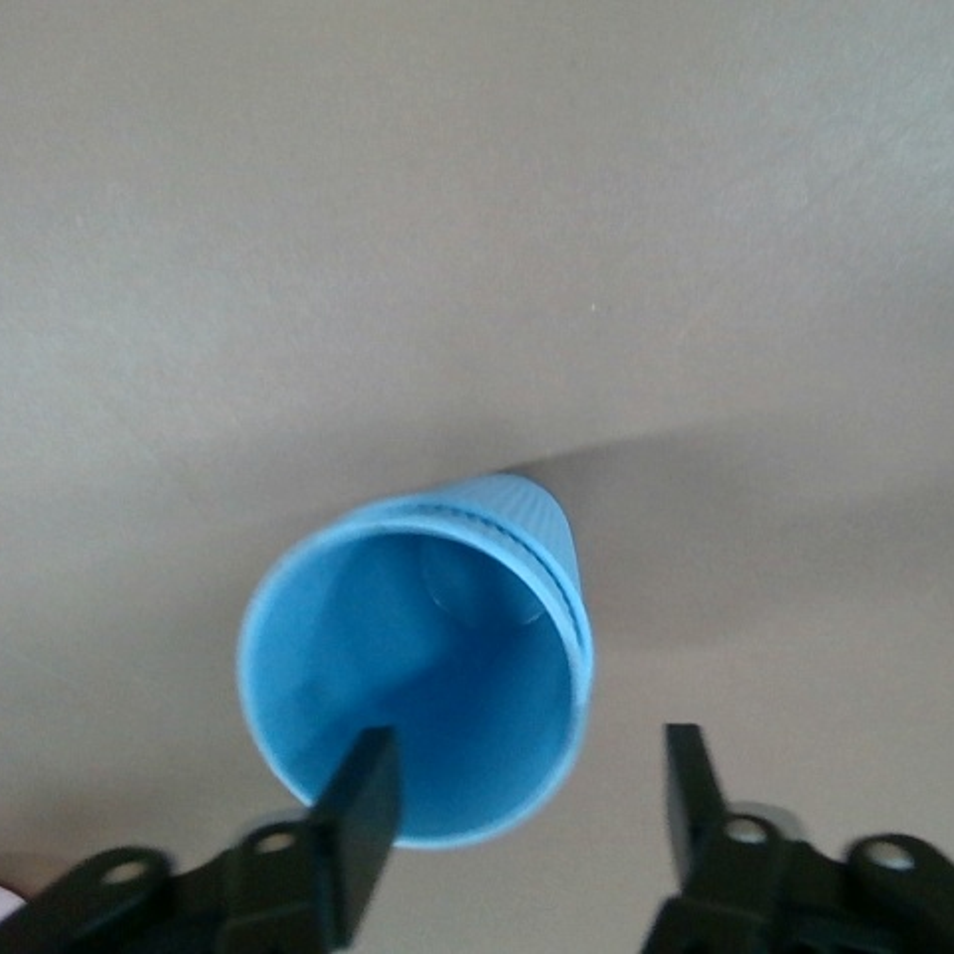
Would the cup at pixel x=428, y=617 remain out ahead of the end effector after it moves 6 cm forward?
Yes

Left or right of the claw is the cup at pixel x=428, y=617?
Left

